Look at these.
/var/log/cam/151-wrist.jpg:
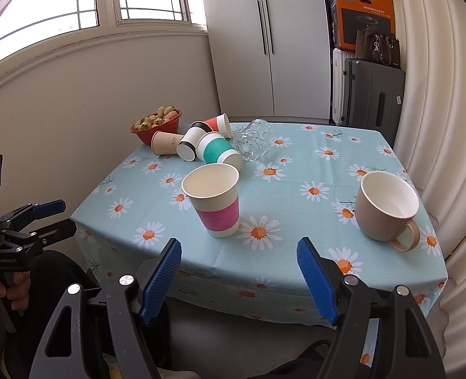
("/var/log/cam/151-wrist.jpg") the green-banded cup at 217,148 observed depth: 39.3cm.
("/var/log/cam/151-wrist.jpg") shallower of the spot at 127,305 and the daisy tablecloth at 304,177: The spot at 127,305.
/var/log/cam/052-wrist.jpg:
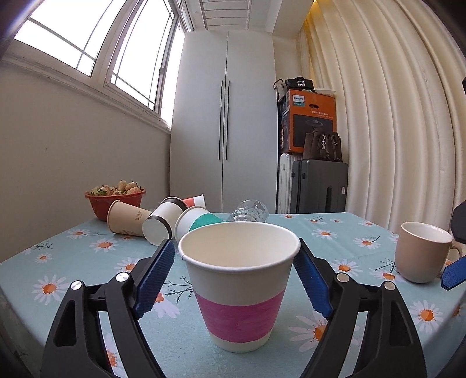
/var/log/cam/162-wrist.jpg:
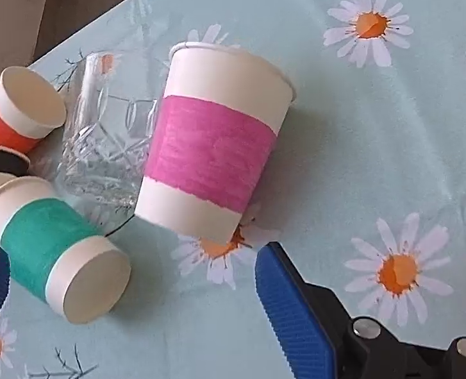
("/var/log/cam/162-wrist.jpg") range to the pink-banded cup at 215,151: 18.6cm.
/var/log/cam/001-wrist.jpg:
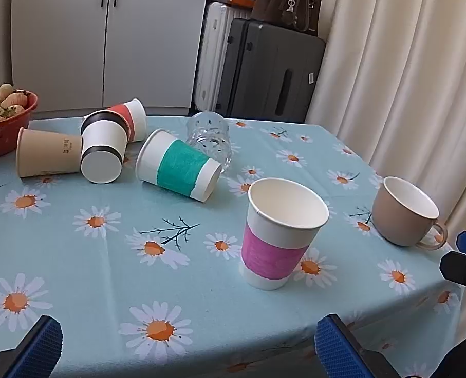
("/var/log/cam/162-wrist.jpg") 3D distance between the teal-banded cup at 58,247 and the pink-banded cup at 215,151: 10.7cm.
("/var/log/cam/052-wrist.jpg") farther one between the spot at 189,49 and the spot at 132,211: The spot at 189,49.
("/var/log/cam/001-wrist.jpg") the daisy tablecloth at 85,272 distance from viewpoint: 27.2cm.
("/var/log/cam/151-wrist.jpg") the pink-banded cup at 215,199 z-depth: 23.4cm.
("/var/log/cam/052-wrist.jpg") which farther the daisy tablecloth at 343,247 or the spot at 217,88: The spot at 217,88.
